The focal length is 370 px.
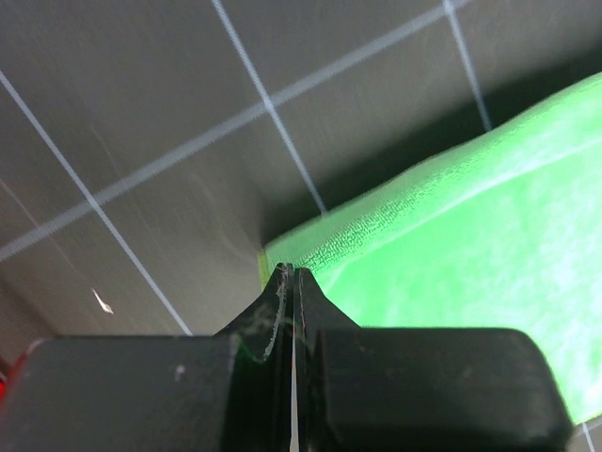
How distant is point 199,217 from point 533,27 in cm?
20.4

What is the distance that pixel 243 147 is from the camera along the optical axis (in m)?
0.192

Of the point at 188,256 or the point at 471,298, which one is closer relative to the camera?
the point at 188,256

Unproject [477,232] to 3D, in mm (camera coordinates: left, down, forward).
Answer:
(-104, 2, 218)

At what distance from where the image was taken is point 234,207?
20.0cm

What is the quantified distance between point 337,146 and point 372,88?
1.38 inches

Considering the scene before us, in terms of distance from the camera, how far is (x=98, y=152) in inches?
7.21

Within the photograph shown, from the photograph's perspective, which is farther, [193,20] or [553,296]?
[553,296]

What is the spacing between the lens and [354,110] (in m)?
0.194

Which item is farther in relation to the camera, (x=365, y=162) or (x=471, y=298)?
(x=471, y=298)

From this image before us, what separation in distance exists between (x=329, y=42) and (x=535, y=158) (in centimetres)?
13.1

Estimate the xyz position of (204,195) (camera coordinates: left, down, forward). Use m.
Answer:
(0.052, -0.017, 0.196)

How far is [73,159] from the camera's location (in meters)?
0.183

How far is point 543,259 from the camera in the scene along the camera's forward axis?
0.760ft

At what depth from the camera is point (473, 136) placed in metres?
0.207

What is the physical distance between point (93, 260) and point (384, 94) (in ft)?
0.587

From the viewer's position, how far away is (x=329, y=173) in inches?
7.95

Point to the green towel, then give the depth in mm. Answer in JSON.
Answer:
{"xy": [471, 244], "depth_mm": 220}
